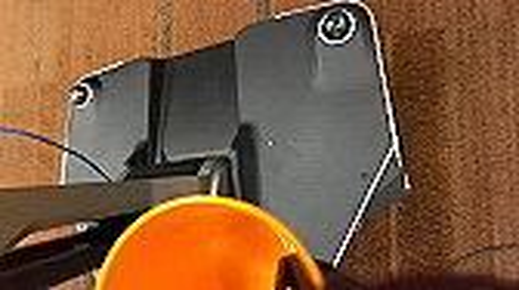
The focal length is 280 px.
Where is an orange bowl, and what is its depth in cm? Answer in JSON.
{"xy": [202, 248], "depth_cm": 15.9}
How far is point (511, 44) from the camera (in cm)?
58.5
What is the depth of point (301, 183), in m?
0.417
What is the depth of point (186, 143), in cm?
52.3
